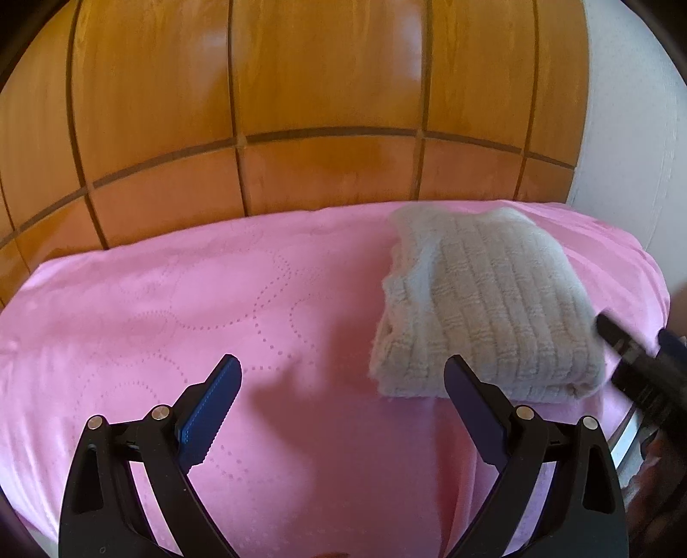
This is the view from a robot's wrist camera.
Which lies at the greater depth: pixel column 125, row 339 or pixel column 136, row 216?
Pixel column 136, row 216.
Report the depth value at pixel column 375, row 225. Measure in cm. Round it. Say it as you would aloud.
Forty-six centimetres.
Based on this photo, what's the distance between pixel column 417, row 486 and pixel column 375, row 225 in cm? Round it. Say it as you would aloud.
Forty-one centimetres.
Pixel column 418, row 160 or pixel column 356, row 454, which one's closer?
Pixel column 356, row 454.
Quick one: depth of pixel column 419, row 228 in cm? Round it. Say it as you would aloud.
Twenty-five centimetres.
Report the depth value at pixel column 417, row 486. Measure in cm. Round it. Say it as you would aloud.
Fourteen centimetres.
Estimate, in the real 3D scene, the distance from pixel column 356, row 454 to pixel column 419, row 228. Measure in cm. Round it. Say it as you would aloud.
Twenty-one centimetres.
